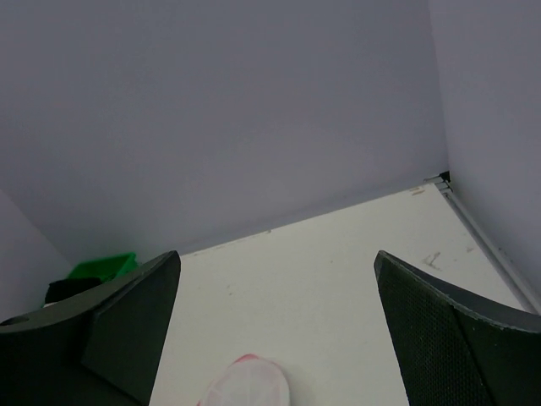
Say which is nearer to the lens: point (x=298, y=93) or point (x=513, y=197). Point (x=513, y=197).
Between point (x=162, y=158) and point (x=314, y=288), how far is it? 20 inches.
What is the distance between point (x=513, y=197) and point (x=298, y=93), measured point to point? 19 inches.
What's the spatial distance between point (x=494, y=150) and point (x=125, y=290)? 25 inches.
